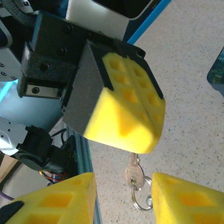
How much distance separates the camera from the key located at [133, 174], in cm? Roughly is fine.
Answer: 11 cm.
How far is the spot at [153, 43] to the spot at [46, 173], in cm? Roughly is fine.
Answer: 45 cm.
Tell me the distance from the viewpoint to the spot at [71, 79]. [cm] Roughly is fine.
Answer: 14 cm.
